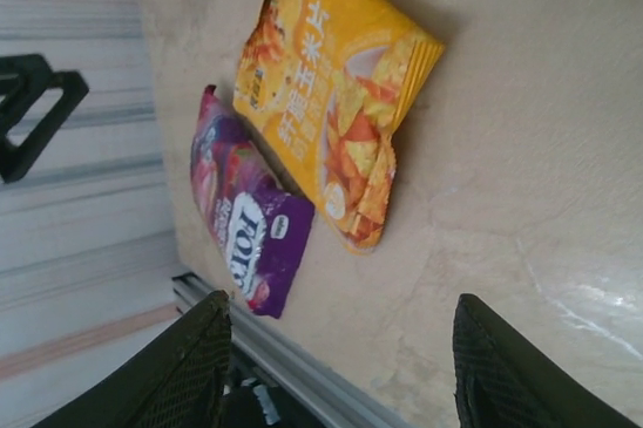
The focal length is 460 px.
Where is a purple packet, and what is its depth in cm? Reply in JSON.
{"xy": [248, 224], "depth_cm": 33.1}
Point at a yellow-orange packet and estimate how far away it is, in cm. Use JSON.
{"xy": [330, 117], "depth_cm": 24.5}
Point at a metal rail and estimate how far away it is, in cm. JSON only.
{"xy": [320, 398], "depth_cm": 35.5}
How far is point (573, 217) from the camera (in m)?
0.163
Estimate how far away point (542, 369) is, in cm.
6.6
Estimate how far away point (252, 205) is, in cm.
32.1
